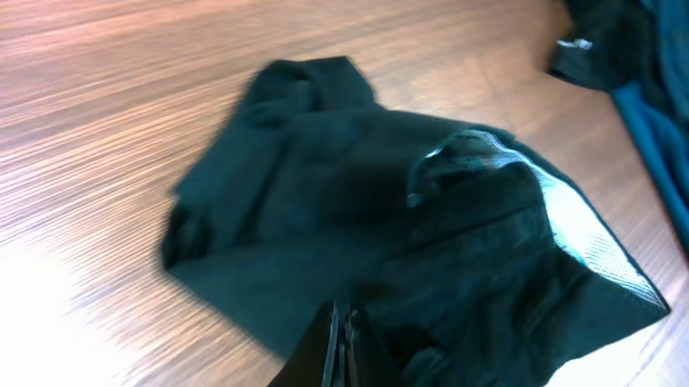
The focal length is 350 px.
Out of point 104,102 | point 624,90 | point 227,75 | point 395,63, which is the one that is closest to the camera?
point 104,102

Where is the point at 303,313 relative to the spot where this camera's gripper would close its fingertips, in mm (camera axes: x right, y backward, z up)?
(-25, -122, -40)

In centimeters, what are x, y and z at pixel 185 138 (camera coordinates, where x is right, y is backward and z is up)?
(-10.7, -23.3, 3.8)

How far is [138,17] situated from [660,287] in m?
0.55

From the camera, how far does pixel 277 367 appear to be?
0.22 meters

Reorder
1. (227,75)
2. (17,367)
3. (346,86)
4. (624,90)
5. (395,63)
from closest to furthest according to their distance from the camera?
(17,367) < (227,75) < (346,86) < (395,63) < (624,90)

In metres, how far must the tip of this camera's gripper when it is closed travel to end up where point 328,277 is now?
0.13

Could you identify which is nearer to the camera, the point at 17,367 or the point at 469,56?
the point at 17,367

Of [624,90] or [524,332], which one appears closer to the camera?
[524,332]

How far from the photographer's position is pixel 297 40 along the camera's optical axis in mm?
281

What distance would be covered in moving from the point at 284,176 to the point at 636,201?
1.333ft

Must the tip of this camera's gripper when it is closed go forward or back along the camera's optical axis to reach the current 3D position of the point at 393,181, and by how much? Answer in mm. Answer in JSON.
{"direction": "forward", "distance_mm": 120}

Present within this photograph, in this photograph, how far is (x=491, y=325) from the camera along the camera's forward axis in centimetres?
23.4

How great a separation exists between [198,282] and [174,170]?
0.07 meters

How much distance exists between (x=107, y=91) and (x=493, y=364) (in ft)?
1.02

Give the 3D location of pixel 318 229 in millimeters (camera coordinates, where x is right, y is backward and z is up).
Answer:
(-17, -225, -22)

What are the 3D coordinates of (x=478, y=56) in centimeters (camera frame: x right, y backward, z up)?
(13.5, -35.2, 14.0)

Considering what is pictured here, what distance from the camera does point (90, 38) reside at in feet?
0.74

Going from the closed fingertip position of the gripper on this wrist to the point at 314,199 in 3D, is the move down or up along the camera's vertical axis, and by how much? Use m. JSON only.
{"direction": "up", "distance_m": 0.031}

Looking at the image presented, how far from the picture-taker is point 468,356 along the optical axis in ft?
0.77

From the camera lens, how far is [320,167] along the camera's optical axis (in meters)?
0.23

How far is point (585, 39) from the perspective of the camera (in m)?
0.38

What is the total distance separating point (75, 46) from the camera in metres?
0.22

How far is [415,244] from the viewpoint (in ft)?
0.72

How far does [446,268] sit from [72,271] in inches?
8.60

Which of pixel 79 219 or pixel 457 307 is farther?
pixel 457 307

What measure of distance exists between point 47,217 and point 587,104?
0.51 m
